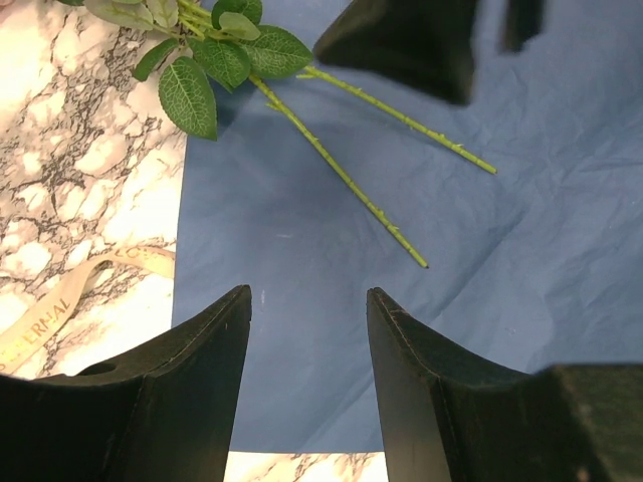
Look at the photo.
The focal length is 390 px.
Guess how far the spot at pixel (616,278) is from the lens. Answer in metres.
about 0.357 m

Hey, which is nearer the camera, the spot at pixel (471,124) or the spot at pixel (98,111)?
the spot at pixel (98,111)

depth of the spot at pixel (366,245)
Answer in metres.
about 0.328 m

Depth estimate for the spot at pixel (34,277), please. Answer in metres.
about 0.286 m

How far from the camera would you say the spot at pixel (116,68) is in metres?
about 0.286 m

